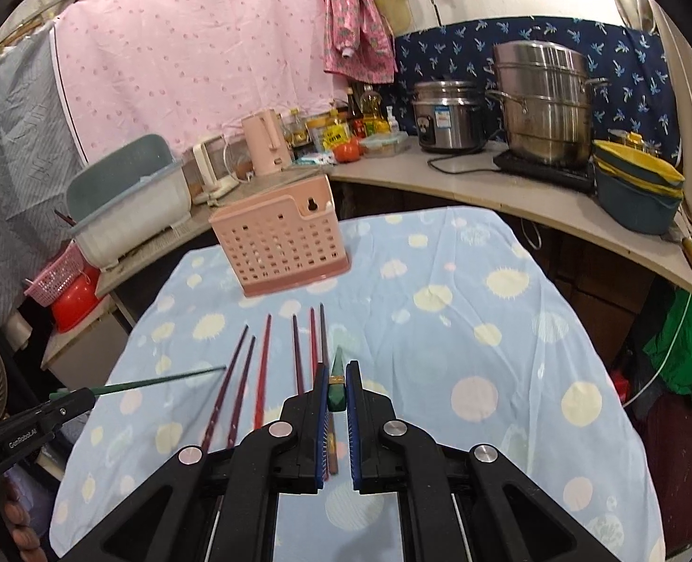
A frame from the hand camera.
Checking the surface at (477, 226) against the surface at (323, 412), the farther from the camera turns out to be the surface at (477, 226).
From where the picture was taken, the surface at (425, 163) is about 83.5 cm away.
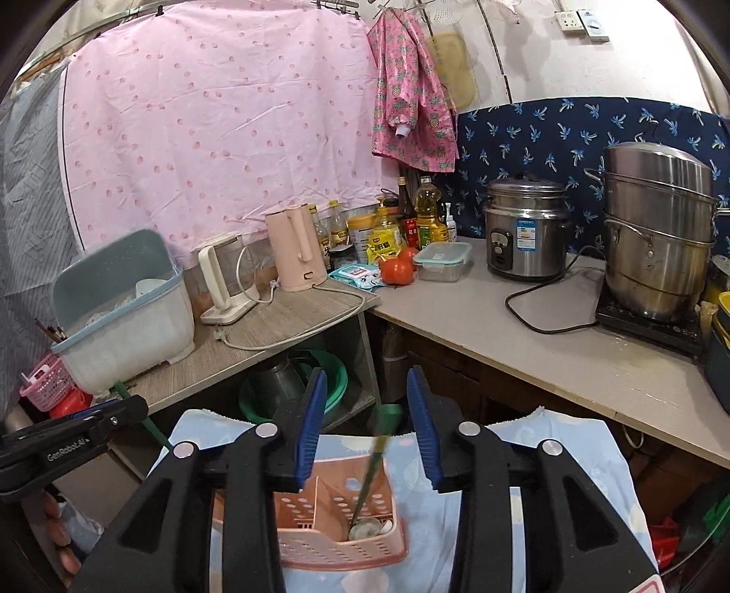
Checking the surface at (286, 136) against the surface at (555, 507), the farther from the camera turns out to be the surface at (286, 136).
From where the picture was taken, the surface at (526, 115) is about 65.0 cm away.
